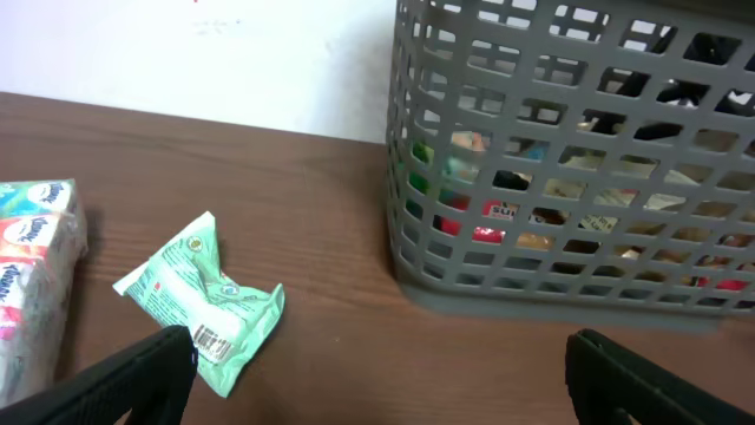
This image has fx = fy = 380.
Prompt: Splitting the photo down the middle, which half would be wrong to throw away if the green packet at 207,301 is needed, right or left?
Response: left

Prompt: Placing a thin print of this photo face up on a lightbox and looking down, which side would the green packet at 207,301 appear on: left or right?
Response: left

